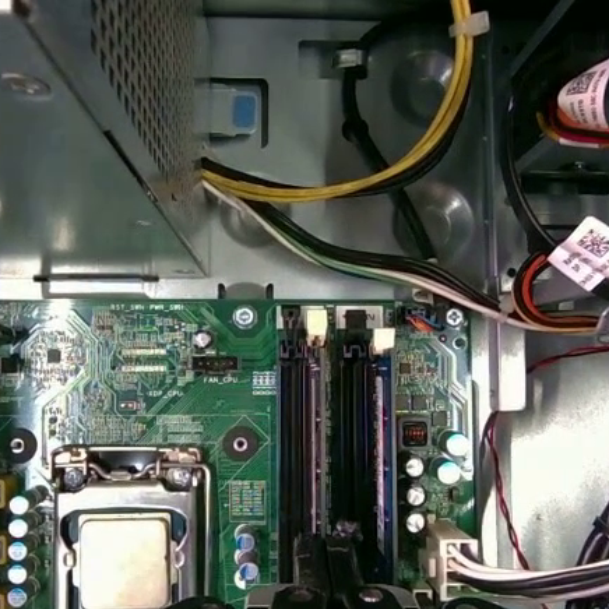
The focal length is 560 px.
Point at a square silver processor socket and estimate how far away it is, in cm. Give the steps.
Location: (122, 571)
Edges: (76, 564), (171, 564)
Apparent size = 171 - 76 = 95 px
Real size ≈ 3.1 cm
Depth = focal length · real size / apparent size = 560 · 3.1 / 95 = 18.3 cm
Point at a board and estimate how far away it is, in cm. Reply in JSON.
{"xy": [76, 370], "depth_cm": 18.8}
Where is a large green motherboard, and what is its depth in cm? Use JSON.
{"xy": [35, 446], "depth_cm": 18.6}
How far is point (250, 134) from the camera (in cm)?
20.5
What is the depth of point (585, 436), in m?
0.21
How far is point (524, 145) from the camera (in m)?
0.19
